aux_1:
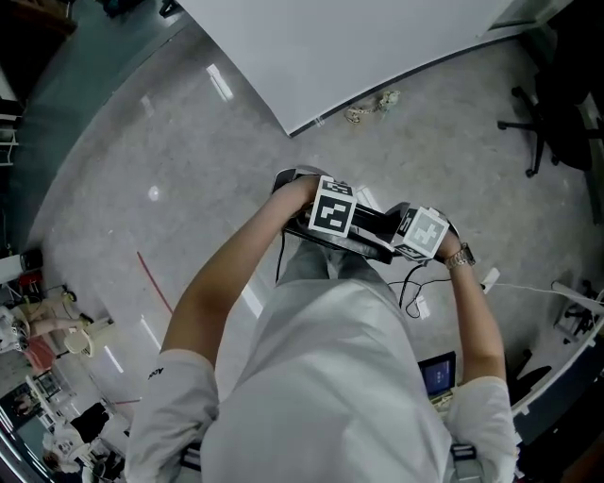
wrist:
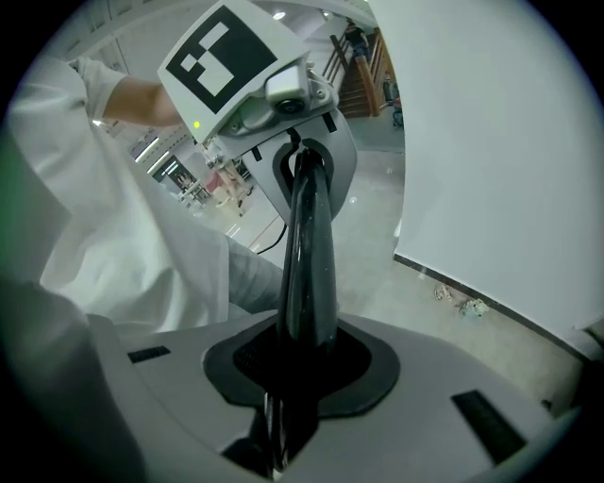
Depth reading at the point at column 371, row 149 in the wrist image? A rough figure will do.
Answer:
1.5 metres
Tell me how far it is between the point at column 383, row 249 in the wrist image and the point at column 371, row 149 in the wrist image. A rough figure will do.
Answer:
1.3 metres
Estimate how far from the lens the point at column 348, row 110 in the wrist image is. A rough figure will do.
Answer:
2.7 metres
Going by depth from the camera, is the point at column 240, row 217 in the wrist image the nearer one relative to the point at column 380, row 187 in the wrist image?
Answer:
no
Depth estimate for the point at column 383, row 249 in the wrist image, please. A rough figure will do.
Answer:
1.0 metres
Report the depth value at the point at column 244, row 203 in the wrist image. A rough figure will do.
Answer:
2.6 metres
